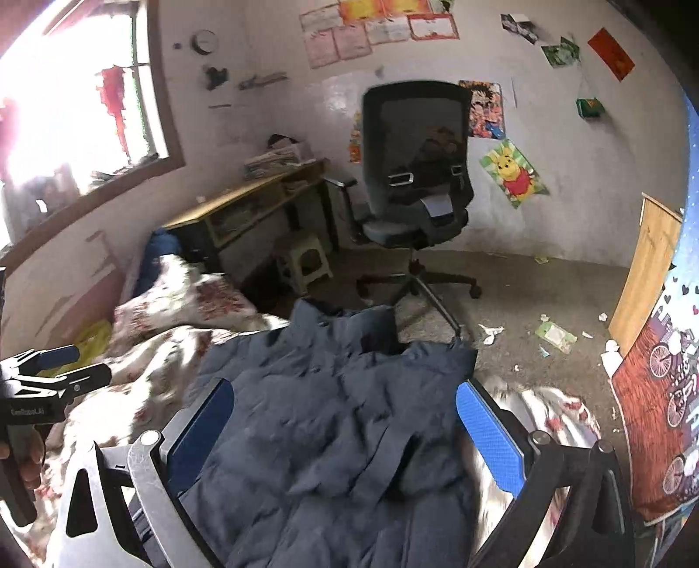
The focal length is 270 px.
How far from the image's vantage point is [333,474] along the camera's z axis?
282 mm

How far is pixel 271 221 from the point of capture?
1742mm

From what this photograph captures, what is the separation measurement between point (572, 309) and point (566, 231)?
608 mm

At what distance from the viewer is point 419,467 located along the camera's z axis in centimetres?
27.9

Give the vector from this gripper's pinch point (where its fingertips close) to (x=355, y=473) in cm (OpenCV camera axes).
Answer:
(1.4, 17.3, 15.7)

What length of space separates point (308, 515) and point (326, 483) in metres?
0.062

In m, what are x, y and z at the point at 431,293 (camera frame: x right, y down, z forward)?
(0.379, -0.048, 1.118)

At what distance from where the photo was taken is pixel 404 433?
1.039ft

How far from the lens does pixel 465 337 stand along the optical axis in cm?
108.7

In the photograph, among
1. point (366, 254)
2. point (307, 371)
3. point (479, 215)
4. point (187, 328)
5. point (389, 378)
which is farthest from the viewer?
point (366, 254)

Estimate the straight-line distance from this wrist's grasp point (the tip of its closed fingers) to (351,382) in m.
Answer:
0.290

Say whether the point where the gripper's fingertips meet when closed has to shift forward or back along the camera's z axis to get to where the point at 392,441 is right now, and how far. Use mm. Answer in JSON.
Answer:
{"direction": "forward", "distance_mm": 184}

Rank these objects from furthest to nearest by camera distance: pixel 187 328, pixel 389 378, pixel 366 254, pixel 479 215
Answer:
1. pixel 366 254
2. pixel 479 215
3. pixel 187 328
4. pixel 389 378

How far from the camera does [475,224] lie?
151.9cm

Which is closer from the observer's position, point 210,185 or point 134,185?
point 134,185

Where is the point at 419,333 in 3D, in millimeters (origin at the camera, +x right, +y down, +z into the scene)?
(340, 127, 1173)

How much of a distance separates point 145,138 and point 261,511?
1.493m

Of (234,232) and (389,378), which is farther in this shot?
(234,232)

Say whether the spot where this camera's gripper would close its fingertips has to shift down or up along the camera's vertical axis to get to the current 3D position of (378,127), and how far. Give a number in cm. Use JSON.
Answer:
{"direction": "up", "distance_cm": 54.7}

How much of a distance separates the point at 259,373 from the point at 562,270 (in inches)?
70.20

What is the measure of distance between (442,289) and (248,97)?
5.677 ft

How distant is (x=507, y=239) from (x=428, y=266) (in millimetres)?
589

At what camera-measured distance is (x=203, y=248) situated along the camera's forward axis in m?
0.846

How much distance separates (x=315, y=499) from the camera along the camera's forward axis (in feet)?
0.865

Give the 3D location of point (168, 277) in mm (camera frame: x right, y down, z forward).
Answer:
(-544, -86, 702)

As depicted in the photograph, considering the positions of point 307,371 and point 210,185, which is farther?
point 210,185

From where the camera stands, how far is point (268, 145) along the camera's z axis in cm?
151.5
